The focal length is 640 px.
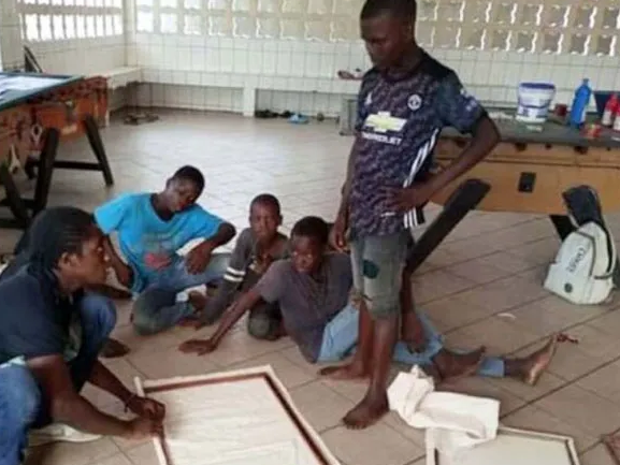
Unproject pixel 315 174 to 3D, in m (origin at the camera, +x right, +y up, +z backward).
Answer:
(0.04, 0.46, -5.15)

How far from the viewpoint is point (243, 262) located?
2.54 m

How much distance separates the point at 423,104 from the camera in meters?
1.78

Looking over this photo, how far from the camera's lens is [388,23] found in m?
1.67

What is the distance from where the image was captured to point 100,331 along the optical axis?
1.74 metres

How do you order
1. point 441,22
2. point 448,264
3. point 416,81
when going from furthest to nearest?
point 441,22 → point 448,264 → point 416,81

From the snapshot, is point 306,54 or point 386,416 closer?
point 386,416

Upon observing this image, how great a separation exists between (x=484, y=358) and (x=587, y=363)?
45 centimetres

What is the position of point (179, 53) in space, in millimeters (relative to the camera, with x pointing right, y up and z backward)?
(-1467, 2022, -7219)

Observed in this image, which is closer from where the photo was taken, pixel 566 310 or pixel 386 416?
pixel 386 416

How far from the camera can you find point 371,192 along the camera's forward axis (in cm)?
192

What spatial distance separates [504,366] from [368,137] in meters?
1.05

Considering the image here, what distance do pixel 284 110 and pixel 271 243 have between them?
5382 mm

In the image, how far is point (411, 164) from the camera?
6.08 ft

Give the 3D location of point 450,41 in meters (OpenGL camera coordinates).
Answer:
(1.52, 2.07, -7.06)

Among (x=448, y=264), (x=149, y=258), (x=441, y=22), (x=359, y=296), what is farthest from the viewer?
(x=441, y=22)

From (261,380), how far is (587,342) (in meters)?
1.41

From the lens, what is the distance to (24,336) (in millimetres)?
1435

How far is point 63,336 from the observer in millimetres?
1538

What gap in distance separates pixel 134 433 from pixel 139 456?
105mm

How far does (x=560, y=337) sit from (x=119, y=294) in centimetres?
188

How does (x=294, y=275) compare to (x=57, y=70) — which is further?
(x=57, y=70)

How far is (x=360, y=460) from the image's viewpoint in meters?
1.87
